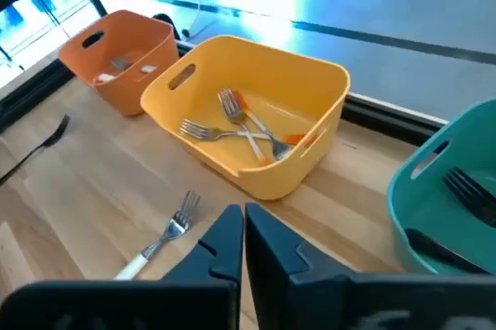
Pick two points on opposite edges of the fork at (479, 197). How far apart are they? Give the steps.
Real size ≈ 2.1 cm
Endpoints: (469, 210), (485, 190)
Size in the image = √((485 − 469)² + (210 − 190)²) = 26 px
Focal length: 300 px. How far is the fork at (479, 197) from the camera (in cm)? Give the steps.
Depth = focal length × real size ÷ size in the image = 300 × 2.1 ÷ 26 = 24.2 cm
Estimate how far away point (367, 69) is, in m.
1.584
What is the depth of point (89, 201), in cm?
38.9
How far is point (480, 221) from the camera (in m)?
0.235
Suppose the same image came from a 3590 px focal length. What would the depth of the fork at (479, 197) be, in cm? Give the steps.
Depth = focal length × real size ÷ size in the image = 3590 × 2.1 ÷ 26 = 290.0 cm
